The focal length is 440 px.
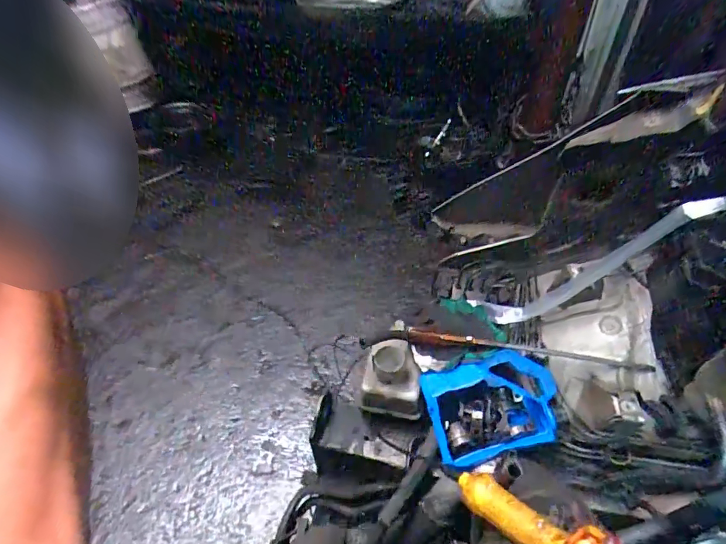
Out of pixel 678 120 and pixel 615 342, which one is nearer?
pixel 678 120

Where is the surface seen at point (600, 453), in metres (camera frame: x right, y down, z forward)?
(0.396, 0.303, 0.717)

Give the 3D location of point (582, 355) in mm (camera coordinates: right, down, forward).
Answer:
(384, 147, 753)

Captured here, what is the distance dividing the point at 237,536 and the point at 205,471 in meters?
0.211

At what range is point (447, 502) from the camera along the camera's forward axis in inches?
29.65

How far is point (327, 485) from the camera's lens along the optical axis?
0.883 meters

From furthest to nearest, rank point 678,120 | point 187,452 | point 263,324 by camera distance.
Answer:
point 263,324 > point 187,452 > point 678,120

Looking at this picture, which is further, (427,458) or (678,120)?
(427,458)

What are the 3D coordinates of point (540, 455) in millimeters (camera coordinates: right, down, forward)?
(312, 323, 758)

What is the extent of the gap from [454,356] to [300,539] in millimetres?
461

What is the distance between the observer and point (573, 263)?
80.3 cm

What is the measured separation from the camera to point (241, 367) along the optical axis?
4.993ft

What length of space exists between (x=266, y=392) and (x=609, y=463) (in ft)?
3.487

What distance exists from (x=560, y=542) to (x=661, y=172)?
21.78 inches

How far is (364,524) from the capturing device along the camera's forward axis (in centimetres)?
82.4

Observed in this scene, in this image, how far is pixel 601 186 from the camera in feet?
2.327

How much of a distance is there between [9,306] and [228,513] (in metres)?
1.219

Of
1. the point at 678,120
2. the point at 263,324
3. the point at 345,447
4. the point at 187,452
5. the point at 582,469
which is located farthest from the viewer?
the point at 263,324

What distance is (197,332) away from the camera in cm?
151.9

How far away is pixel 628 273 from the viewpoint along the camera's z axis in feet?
2.468

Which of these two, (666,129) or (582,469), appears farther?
(582,469)

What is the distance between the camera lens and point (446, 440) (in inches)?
28.75
